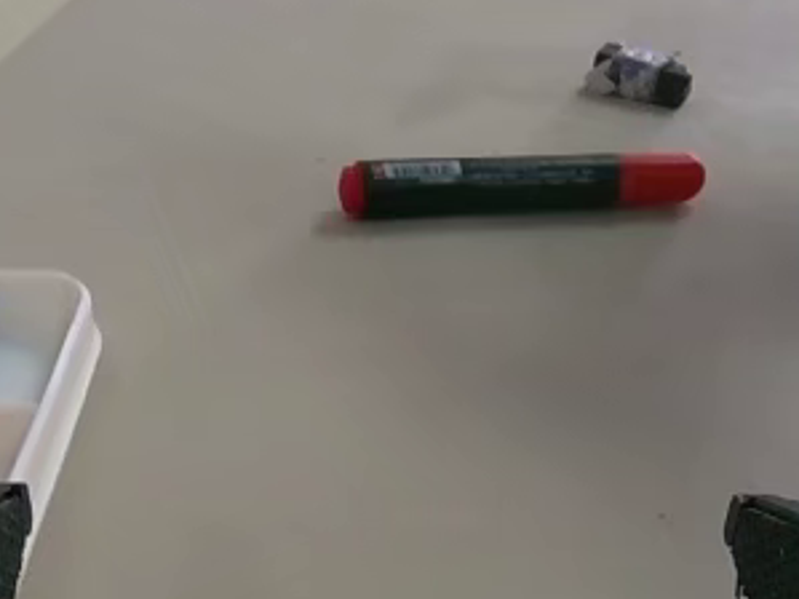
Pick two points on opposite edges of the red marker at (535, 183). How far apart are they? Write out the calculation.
Real size ≈ 12.7 cm
Edges: (340, 191), (703, 178)
Size in pixels = √((703 - 340)² + (191 - 178)²) = 363 px
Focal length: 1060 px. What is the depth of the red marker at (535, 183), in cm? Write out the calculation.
Distance from the camera = focal length · real size / size in pixels = 1060 · 12.7 / 363 = 37.1 cm
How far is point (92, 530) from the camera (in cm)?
23.4
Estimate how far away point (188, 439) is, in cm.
25.7
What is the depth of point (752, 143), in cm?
41.5
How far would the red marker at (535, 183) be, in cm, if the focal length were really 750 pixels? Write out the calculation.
Distance from the camera = focal length · real size / size in pixels = 750 · 12.7 / 363 = 26.2 cm
